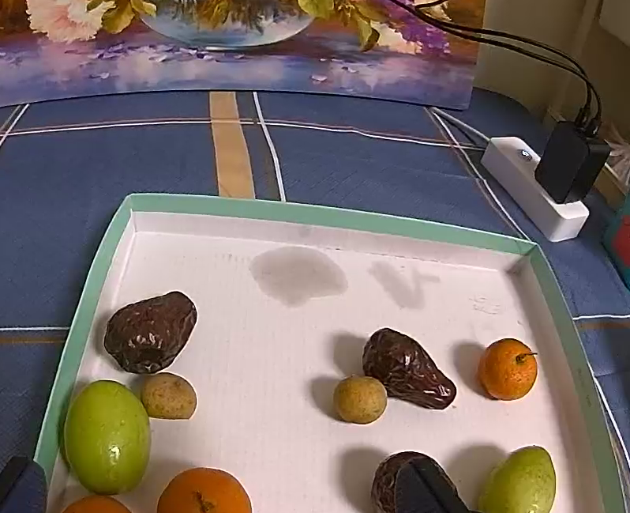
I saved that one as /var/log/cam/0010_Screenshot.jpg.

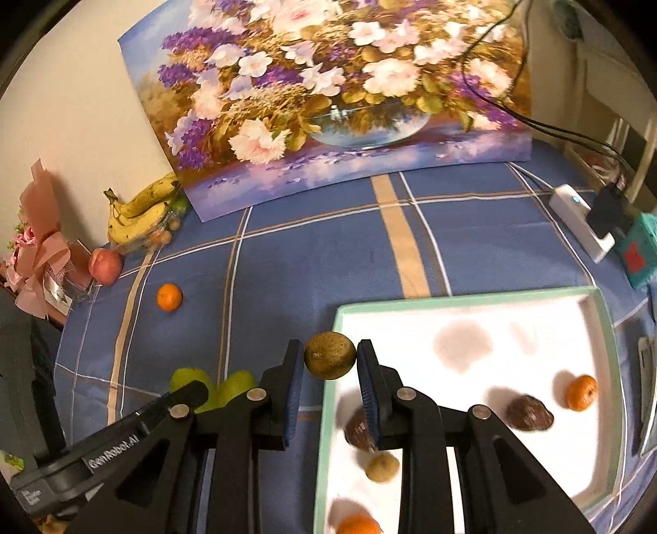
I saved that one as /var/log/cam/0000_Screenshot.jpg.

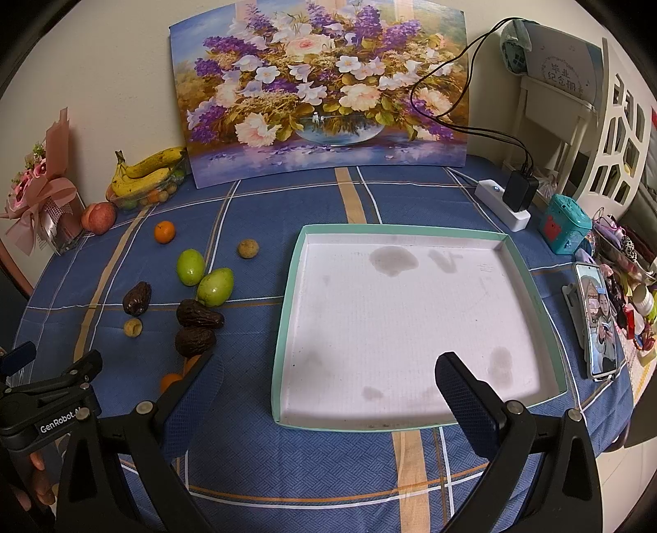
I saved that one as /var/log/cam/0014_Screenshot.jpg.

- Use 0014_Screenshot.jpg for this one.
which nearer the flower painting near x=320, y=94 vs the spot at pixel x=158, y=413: The spot at pixel x=158, y=413.
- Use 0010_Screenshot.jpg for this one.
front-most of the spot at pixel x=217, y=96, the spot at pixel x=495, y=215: The spot at pixel x=495, y=215.
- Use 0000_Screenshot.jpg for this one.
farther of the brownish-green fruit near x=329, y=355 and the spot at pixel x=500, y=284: The spot at pixel x=500, y=284.
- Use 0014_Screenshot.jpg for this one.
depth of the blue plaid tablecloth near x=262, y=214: 37.4 centimeters.
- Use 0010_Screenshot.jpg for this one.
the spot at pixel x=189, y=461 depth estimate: 20.6 centimeters.
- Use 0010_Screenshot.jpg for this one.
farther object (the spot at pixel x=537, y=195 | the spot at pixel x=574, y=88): The spot at pixel x=574, y=88.
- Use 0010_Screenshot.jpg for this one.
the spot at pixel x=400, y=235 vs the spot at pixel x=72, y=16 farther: The spot at pixel x=72, y=16.
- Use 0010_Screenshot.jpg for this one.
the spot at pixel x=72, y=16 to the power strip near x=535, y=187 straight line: 45.9 centimeters.
